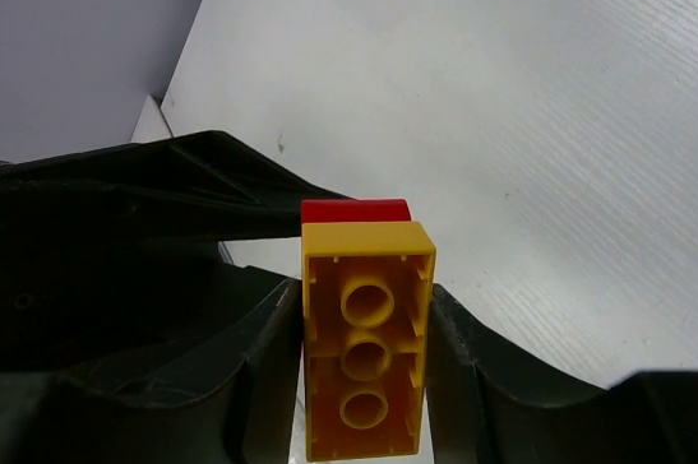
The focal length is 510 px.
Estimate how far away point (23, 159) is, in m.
0.70
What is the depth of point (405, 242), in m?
0.12
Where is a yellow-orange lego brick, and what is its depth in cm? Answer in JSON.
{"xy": [368, 269], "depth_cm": 12.3}
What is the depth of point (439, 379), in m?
0.10
